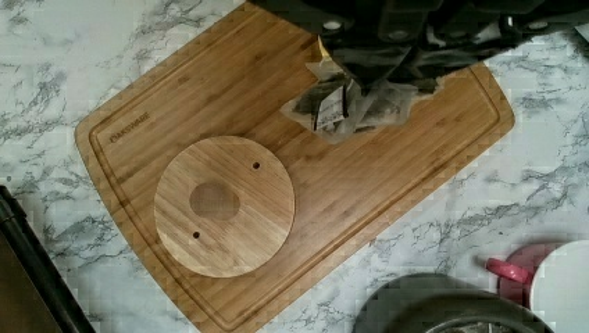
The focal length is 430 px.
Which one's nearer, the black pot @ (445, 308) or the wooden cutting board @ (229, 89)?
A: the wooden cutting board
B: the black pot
B
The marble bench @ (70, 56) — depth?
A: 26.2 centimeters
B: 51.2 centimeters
B
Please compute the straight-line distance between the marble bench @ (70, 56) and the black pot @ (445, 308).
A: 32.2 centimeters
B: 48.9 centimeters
B
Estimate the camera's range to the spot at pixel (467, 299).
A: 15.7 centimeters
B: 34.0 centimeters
B
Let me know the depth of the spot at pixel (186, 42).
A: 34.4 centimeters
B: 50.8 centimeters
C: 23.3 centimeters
B
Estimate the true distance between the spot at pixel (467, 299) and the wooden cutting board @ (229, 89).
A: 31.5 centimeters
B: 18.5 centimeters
A
